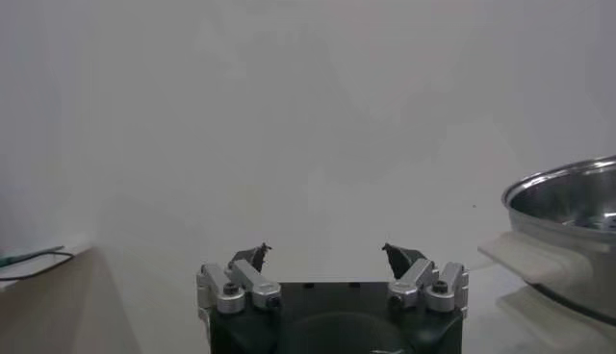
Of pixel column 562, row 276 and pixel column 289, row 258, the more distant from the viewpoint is pixel column 289, row 258.
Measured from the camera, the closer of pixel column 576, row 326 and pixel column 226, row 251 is pixel column 576, row 326.
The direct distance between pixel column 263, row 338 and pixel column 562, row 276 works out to 23.6 centimetres.
